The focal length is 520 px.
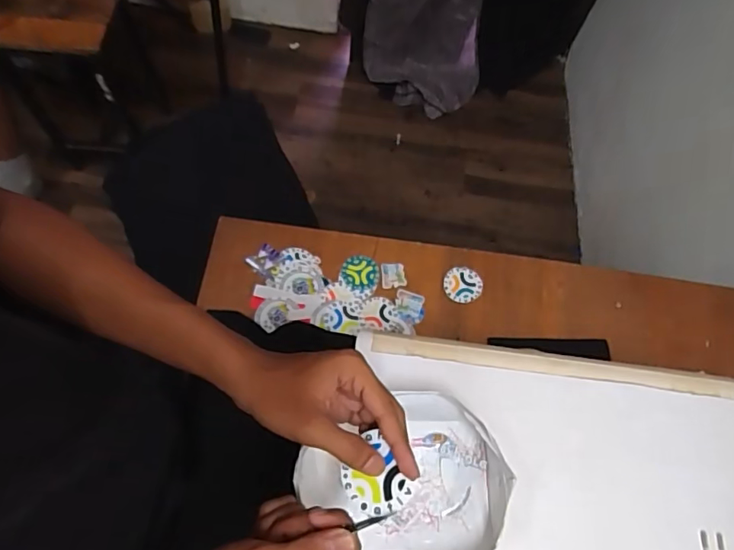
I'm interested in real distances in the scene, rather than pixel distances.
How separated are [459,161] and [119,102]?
1136 millimetres

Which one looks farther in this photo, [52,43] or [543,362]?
[52,43]

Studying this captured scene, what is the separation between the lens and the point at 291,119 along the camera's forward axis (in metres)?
1.867

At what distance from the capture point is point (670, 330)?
0.792m

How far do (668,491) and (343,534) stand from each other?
0.361m

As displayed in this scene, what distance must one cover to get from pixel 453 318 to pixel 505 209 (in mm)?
1128

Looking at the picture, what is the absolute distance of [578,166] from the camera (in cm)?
203.6

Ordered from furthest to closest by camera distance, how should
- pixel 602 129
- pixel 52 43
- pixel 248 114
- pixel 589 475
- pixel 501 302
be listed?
pixel 602 129 > pixel 248 114 > pixel 52 43 > pixel 501 302 > pixel 589 475

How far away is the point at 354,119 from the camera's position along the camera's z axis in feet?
6.176

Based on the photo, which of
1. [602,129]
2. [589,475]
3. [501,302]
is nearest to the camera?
[589,475]

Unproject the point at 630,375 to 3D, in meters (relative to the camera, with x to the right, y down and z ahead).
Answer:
(0.289, 0.111, 0.580)

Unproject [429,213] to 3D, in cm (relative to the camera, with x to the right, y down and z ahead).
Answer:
(21.4, -21.0, 180.2)

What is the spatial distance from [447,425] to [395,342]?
0.347ft

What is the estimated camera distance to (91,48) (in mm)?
1241

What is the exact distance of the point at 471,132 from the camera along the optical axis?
192.6cm

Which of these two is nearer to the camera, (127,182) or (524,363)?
(524,363)

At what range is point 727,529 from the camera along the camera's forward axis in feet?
1.702

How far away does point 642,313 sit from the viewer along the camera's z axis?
0.798m

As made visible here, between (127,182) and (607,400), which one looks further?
(127,182)

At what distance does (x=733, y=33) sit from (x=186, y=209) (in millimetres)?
1820

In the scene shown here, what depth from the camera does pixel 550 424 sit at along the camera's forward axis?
0.554m

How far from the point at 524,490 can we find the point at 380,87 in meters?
1.703

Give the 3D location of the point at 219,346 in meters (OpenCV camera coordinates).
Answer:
(-0.111, 0.054, 0.391)
